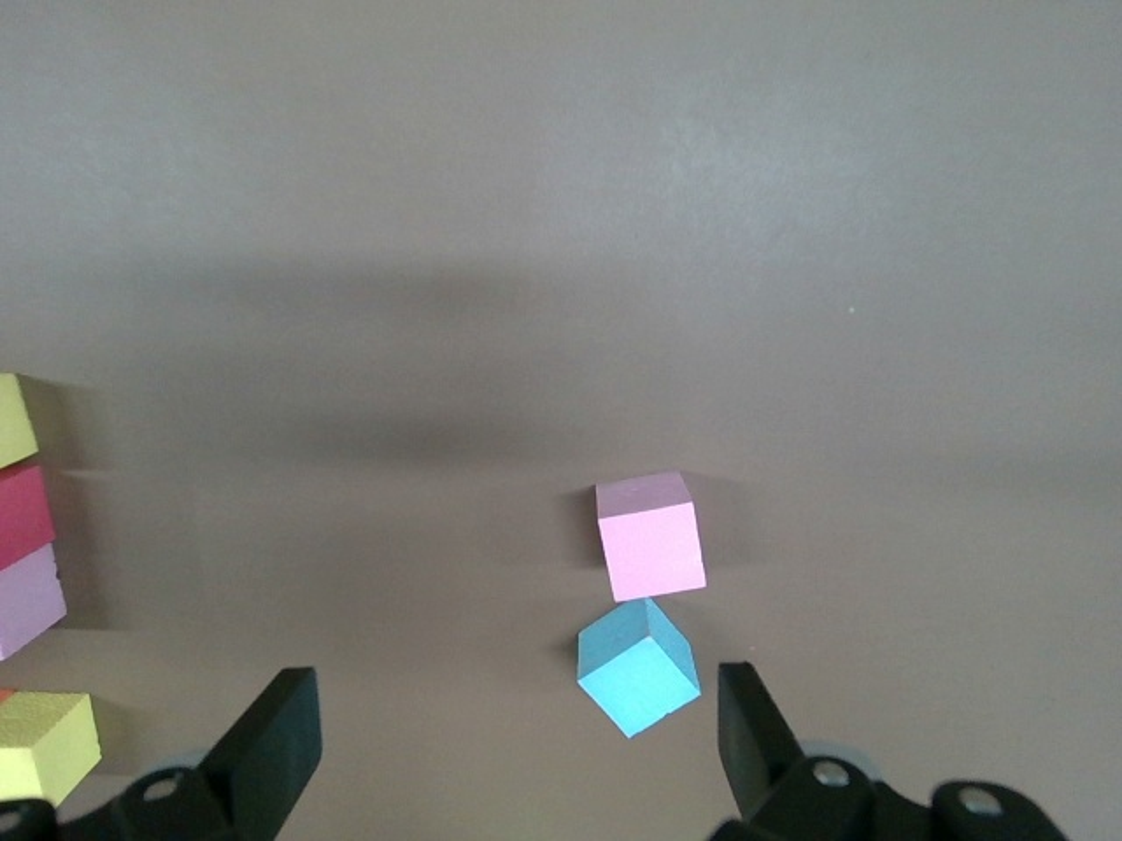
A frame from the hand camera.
Suppose the light blue block at pixel x=637, y=670 stays put and the yellow block at pixel x=48, y=731 gets nudged toward it. Seen from the camera, does the yellow block at pixel x=48, y=731 slide right or left?
Right
Starting a slow downward pan at the top of the picture, which would a viewer see before the other: the light blue block at pixel x=637, y=670 or the pink block at pixel x=649, y=524?
The pink block
Someone told to hand over the right one of the red block at pixel x=25, y=515 and the pink block at pixel x=649, y=524, as seen in this photo, gives the red block at pixel x=25, y=515. Was that wrong?
Yes
To set a block down between the light blue block at pixel x=637, y=670 and the yellow block at pixel x=48, y=731 in the image, which side of the light blue block at pixel x=637, y=670 should it go on, right or left?
Left
